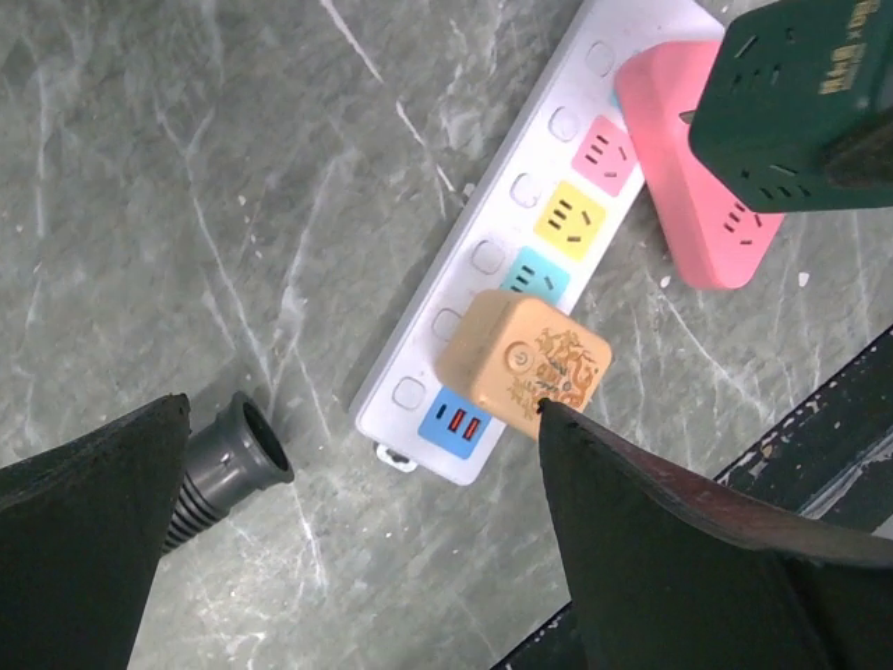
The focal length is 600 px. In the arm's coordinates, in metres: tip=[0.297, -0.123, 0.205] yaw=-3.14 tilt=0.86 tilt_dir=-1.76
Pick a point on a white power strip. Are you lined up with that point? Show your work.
White power strip: pixel (525, 244)
Spot straight below the gripper: (303, 352)
Offset right in the image ≈ 0.117 m
Offset up in the image ≈ 0.061 m
Image right, in the arm's axes = (cos(yaw), sin(yaw)) = (cos(-3.14), sin(-3.14)) = (-1.000, -0.002)
Image up, in the arm's axes = (-sin(yaw), cos(yaw)) = (0.002, -1.000)
Move = offset right × image right + offset up × image up = 0.117 × (-1.000, -0.002) + 0.061 × (0.002, -1.000) = (-0.117, -0.061) m
New position = tip + move = (0.297, -0.123) + (-0.117, -0.061) = (0.180, -0.184) m
Distance to move = √((-0.117)² + (-0.061)²) = 0.132 m
Lined up (within 0.02 m)? 0.132 ≥ 0.02, so no
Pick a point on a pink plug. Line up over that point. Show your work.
Pink plug: pixel (719, 236)
Spot straight below the gripper: (303, 352)
Offset right in the image ≈ 0.215 m
Offset up in the image ≈ 0.066 m
Image right, in the arm's axes = (cos(yaw), sin(yaw)) = (cos(-3.14), sin(-3.14)) = (-1.000, -0.002)
Image up, in the arm's axes = (-sin(yaw), cos(yaw)) = (0.002, -1.000)
Move = offset right × image right + offset up × image up = 0.215 × (-1.000, -0.002) + 0.066 × (0.002, -1.000) = (-0.215, -0.066) m
New position = tip + move = (0.297, -0.123) + (-0.215, -0.066) = (0.082, -0.189) m
Distance to move = √((-0.215)² + (-0.066)²) = 0.225 m
Lined up already (within 0.02 m)? 0.225 ≥ 0.02, so no
